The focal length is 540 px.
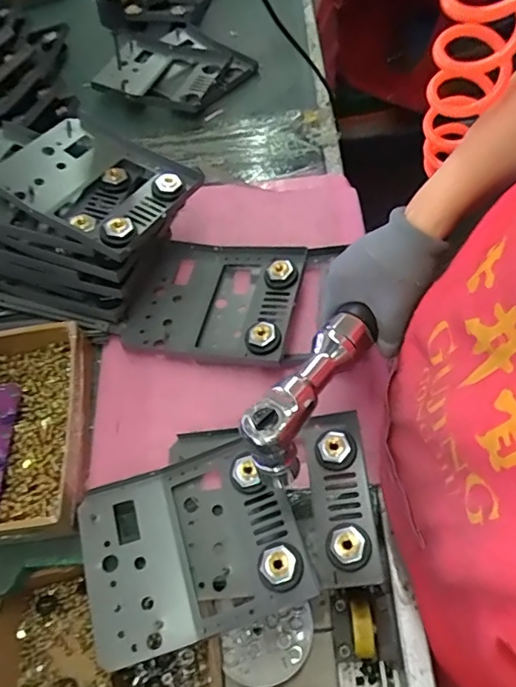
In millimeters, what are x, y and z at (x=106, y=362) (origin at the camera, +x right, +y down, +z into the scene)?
(-170, 21, 604)

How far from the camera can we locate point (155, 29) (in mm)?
888

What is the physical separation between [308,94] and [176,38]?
0.263 metres

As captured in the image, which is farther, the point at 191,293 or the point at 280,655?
the point at 191,293

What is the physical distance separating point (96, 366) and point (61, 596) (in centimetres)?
24.1

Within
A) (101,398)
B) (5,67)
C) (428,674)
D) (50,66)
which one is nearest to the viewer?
(428,674)

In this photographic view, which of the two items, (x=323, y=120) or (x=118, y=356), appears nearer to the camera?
(x=118, y=356)

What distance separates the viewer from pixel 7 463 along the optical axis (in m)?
0.518

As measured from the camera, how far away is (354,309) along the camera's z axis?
0.432m

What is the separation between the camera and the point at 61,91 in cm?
82.9

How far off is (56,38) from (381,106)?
3.430 ft

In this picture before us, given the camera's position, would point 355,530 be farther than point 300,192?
No

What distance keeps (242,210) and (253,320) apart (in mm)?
191

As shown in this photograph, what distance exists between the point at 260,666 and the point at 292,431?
10.95 inches

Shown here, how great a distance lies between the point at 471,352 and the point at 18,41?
2.870ft

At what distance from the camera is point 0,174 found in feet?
1.915

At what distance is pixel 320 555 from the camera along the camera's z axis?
0.475 meters

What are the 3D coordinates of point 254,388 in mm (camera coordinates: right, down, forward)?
(-3, 47, 560)

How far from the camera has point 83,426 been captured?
0.546m

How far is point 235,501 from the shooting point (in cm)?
50.0

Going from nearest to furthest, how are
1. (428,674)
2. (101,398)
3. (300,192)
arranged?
(428,674), (101,398), (300,192)

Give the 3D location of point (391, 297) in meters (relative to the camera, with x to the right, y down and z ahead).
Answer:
(0.103, -0.036, 0.414)

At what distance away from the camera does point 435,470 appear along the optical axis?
33.1 cm
